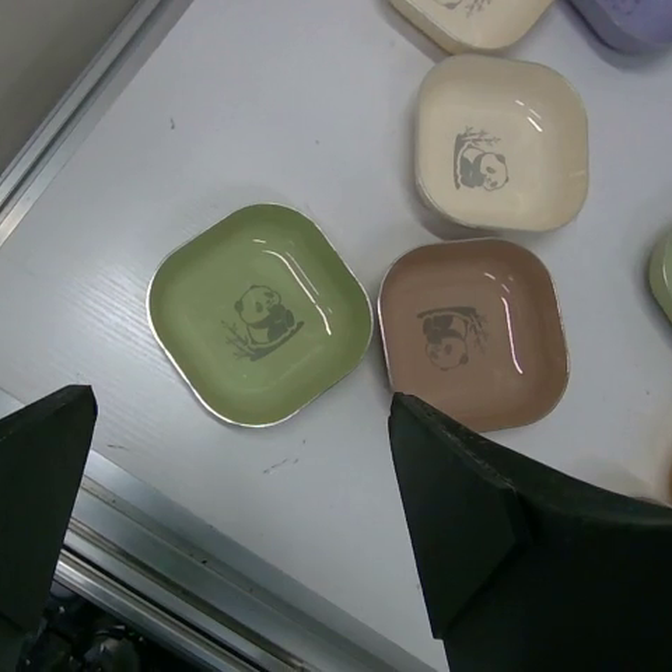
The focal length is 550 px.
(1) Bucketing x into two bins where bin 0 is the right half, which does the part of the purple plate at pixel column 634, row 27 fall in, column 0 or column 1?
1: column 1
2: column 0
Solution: 2: column 0
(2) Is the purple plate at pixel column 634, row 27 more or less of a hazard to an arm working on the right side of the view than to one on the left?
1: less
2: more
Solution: 2: more
